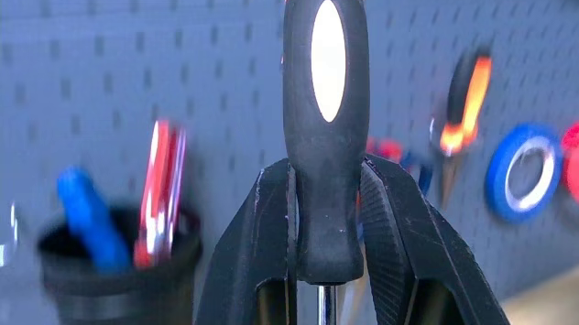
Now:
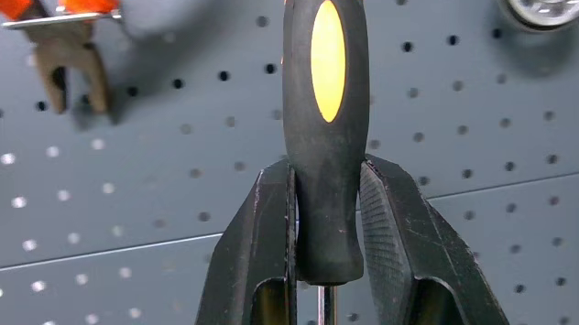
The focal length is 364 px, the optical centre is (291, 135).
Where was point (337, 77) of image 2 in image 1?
moved
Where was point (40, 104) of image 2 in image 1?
out of view
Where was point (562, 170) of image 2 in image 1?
hidden
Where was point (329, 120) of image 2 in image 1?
moved
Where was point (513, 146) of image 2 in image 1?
hidden
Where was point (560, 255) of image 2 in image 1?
hidden
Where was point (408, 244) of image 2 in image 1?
on the gripper
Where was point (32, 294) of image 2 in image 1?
out of view
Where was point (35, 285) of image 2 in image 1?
out of view
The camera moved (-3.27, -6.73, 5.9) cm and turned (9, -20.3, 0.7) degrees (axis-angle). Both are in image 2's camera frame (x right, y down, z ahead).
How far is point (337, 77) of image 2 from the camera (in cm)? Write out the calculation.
In image 1: it moved, so can't triangulate
Estimated depth ~ 8.9 cm
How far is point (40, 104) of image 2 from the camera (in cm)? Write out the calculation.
In image 1: out of view, so can't triangulate
Estimated depth ~ 20.5 cm
